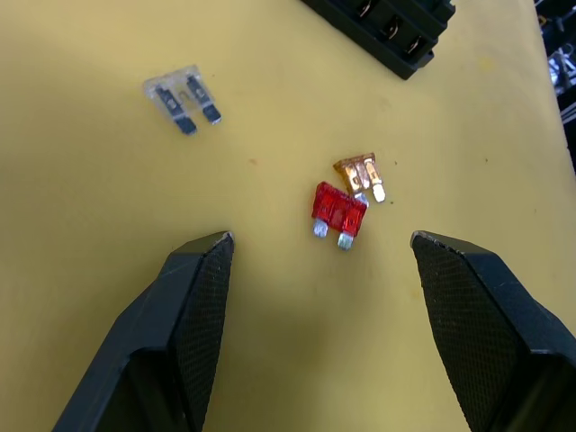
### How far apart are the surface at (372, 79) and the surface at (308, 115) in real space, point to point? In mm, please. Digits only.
51

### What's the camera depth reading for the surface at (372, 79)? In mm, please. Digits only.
167

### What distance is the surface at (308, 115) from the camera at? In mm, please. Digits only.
136

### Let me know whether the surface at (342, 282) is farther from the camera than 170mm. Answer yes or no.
no

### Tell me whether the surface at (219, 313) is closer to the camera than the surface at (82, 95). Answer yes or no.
yes

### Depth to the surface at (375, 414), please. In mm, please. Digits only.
98

